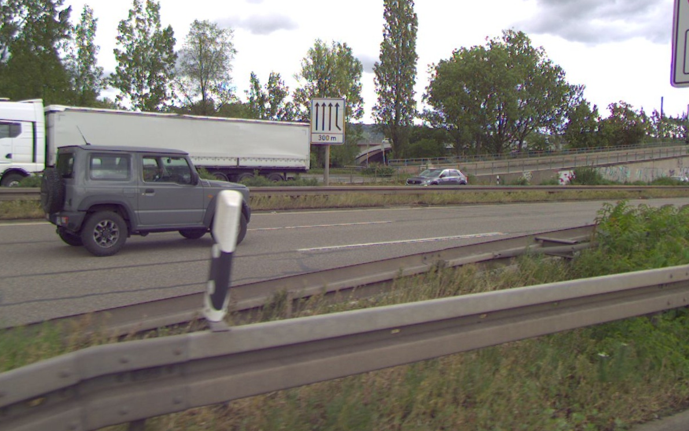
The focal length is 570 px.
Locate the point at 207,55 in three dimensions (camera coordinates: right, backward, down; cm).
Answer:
(-1138, -4541, -1273)

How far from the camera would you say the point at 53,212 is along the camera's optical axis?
807 centimetres

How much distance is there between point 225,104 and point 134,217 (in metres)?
49.6

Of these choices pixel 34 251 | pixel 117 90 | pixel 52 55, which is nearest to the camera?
pixel 34 251

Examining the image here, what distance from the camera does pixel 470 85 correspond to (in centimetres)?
6799

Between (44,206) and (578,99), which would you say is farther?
(578,99)

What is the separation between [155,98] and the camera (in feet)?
157

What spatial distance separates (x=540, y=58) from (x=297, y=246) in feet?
231

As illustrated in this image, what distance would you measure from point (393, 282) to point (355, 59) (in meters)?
61.7

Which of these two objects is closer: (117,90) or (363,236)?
(363,236)

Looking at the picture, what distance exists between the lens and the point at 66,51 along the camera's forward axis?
41.6m

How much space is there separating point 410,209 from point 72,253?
41.5ft

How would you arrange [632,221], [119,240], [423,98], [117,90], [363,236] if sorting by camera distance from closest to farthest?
[632,221] → [119,240] → [363,236] → [117,90] → [423,98]

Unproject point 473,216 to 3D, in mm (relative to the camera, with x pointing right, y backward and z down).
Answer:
(3749, -17397, -11)

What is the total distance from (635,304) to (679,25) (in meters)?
3.21

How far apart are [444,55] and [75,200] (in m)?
66.0

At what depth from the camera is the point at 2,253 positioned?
299 inches

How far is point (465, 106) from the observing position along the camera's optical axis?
74.7 meters

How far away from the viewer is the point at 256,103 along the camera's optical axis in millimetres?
54013

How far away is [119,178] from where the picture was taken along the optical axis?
28.9ft

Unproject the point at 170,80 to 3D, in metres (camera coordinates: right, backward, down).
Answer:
(-14.45, -45.43, -10.72)

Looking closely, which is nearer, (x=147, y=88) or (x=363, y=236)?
(x=363, y=236)

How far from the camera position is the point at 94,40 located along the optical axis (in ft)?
137
